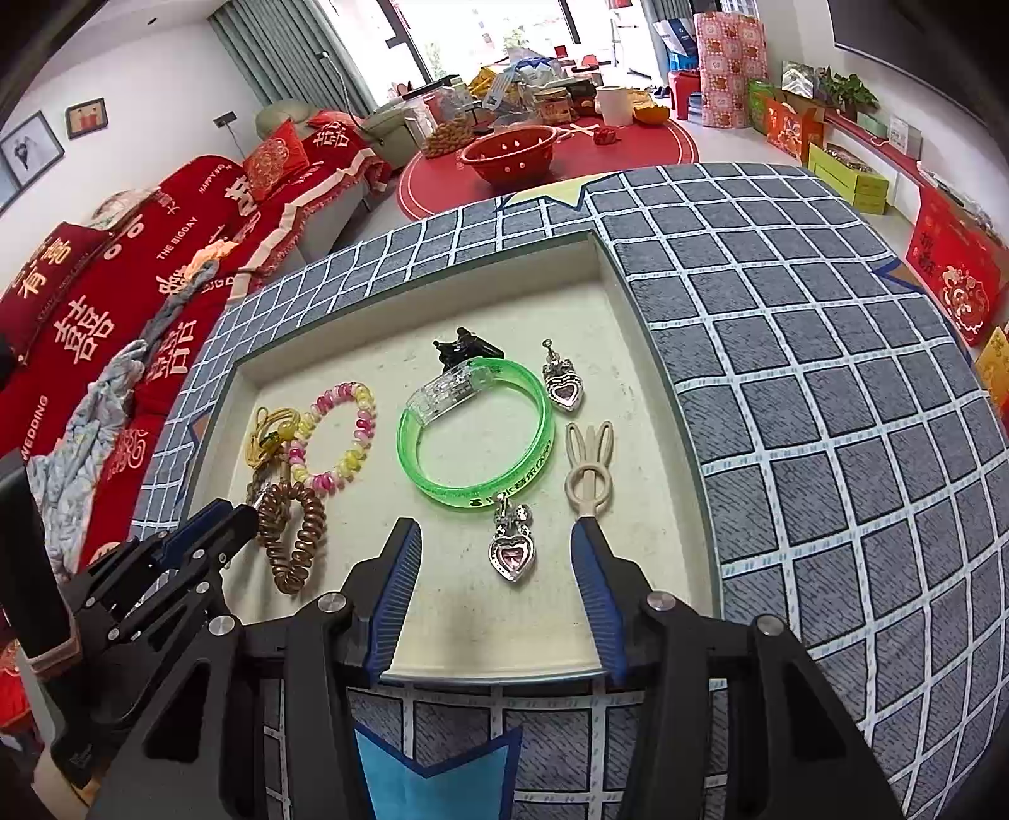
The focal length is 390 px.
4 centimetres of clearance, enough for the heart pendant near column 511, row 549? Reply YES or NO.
YES
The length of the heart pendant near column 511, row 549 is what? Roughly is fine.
3 centimetres
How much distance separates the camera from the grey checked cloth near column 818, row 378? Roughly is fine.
14 centimetres
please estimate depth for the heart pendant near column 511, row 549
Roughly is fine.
15 centimetres
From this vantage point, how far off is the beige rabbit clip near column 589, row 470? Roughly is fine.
16 centimetres
